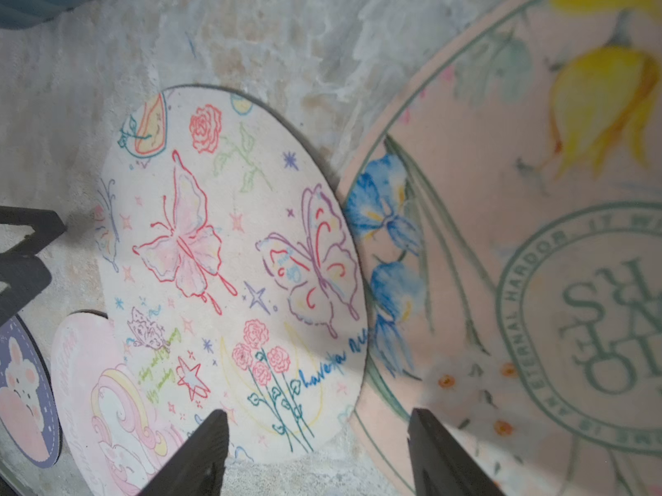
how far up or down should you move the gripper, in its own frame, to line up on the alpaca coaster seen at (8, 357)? For the arm to point straight at the alpaca coaster seen at (8, 357), its up/down shift in the end effector's frame is 13.1 cm down.
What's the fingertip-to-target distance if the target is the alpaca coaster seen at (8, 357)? The alpaca coaster seen at (8, 357) is 38.8 cm away.
